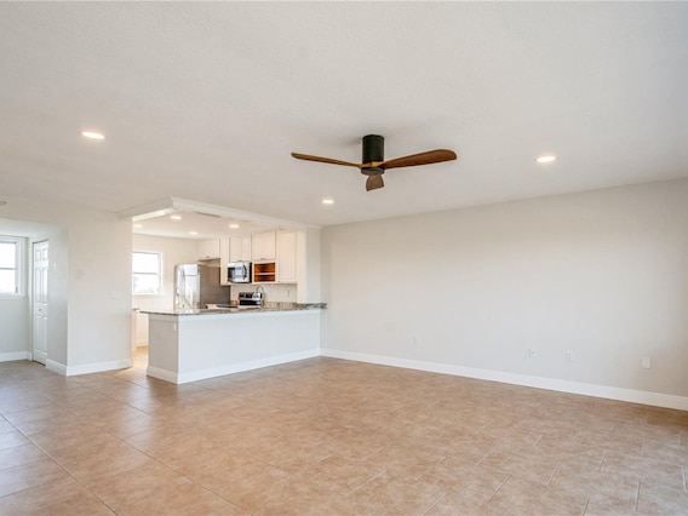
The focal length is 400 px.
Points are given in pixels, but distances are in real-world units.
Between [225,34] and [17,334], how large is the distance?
25.1 feet

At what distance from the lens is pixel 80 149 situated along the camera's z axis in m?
3.39

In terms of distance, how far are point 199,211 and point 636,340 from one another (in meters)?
5.54

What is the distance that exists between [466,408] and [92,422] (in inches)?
144

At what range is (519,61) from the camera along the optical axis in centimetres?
206

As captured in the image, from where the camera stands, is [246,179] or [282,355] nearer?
[246,179]

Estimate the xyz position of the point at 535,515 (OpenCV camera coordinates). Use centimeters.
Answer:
(108, 145, 224)

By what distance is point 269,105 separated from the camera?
2.57 m

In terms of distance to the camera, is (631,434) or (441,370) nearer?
(631,434)

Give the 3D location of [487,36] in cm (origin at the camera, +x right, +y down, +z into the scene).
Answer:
(67, -103, 186)

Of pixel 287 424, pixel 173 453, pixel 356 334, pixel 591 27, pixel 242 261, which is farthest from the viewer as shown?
pixel 242 261

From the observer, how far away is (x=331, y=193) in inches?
192

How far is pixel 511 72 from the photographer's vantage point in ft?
7.12

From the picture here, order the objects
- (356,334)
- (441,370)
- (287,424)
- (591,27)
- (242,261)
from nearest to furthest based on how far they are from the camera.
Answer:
(591,27)
(287,424)
(441,370)
(356,334)
(242,261)

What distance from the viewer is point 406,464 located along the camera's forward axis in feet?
9.48

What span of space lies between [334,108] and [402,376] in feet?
13.7

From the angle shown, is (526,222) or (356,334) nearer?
(526,222)

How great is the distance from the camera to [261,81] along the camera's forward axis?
2276 mm

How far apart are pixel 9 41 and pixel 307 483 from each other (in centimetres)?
291

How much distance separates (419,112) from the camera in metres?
2.65

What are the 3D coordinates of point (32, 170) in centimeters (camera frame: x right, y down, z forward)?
(-309, -87, 399)

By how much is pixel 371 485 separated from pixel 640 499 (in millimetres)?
1626

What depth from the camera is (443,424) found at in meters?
3.71
